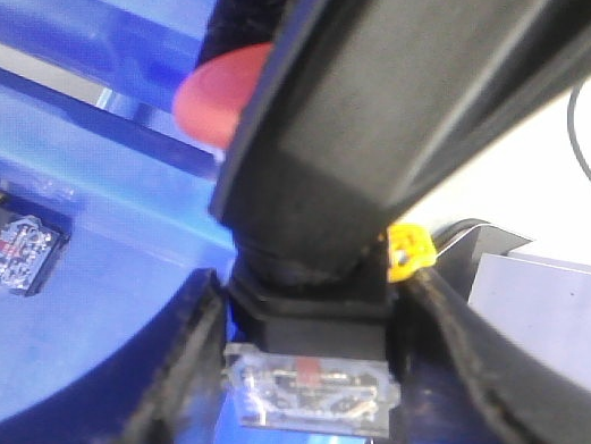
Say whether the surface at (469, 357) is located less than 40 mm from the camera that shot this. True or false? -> False.
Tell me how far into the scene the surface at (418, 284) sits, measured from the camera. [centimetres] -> 10.4 cm.
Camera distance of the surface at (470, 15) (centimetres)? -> 6.9 cm.
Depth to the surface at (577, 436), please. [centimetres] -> 5.9 cm.
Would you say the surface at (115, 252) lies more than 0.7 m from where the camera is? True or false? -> False.
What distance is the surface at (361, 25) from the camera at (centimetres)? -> 7.0 cm.
